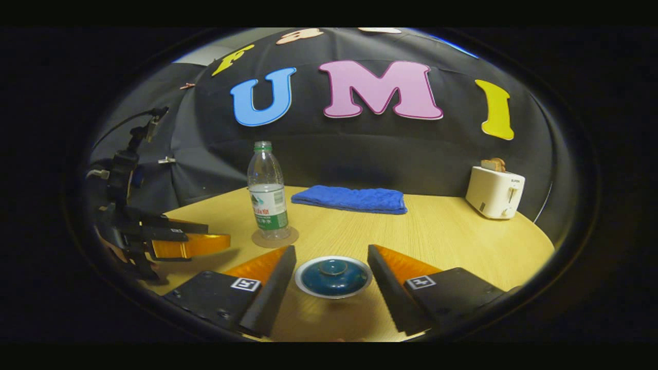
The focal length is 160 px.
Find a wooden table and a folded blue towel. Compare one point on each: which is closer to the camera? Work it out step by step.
Wooden table: at (452, 236), depth ≈ 24.3 cm
Folded blue towel: at (352, 199), depth ≈ 45.7 cm
Comparison: 24.3 < 45.7
Closer: wooden table
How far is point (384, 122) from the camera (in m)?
0.41
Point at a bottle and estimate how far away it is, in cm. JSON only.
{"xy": [267, 192], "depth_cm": 22.7}
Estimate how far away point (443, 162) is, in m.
0.41
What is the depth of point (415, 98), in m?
0.32
